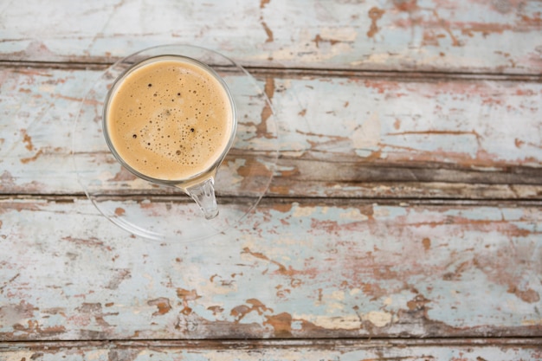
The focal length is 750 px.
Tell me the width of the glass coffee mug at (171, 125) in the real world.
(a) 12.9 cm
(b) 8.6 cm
b
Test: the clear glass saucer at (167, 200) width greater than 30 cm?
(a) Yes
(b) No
b
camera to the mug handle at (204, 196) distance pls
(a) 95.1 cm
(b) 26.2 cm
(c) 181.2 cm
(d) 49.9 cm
d
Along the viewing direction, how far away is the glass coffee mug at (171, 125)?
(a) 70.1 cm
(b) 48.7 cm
b
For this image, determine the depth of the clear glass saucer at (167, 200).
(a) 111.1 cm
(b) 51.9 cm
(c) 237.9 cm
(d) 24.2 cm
b
